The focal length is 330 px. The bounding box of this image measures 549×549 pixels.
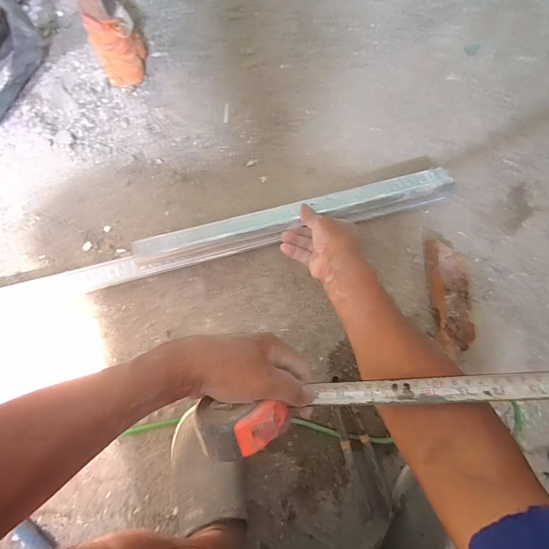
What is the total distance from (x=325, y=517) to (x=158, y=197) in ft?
1.846

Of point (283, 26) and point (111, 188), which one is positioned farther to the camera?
point (283, 26)

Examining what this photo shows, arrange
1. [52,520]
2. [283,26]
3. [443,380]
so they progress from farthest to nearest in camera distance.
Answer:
[283,26] > [52,520] > [443,380]

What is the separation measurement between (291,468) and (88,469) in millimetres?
300

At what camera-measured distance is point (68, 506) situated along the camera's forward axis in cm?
47.3

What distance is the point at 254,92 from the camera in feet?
1.765

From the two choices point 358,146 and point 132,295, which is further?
point 358,146

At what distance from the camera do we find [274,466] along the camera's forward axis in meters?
0.520

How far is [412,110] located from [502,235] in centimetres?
27.5

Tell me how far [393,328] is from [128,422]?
0.843 feet

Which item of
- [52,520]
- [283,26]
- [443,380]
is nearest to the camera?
[443,380]

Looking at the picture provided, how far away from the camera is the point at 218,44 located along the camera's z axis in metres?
0.537

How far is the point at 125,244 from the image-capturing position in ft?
1.668

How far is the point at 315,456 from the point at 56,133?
63.1cm

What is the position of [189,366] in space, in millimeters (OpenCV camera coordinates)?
(-68, 74, 267)

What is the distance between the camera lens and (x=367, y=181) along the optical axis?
56.1 centimetres

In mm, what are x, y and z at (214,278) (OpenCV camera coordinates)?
(-94, 7, 523)

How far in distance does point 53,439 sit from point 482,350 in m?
0.606

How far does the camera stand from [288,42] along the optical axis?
55.5cm

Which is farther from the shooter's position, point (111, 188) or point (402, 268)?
point (402, 268)

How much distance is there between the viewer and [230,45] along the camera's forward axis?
539 mm

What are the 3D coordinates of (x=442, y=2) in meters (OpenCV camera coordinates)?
(0.307, -0.498, 0.609)

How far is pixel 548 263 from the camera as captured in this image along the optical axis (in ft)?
1.981
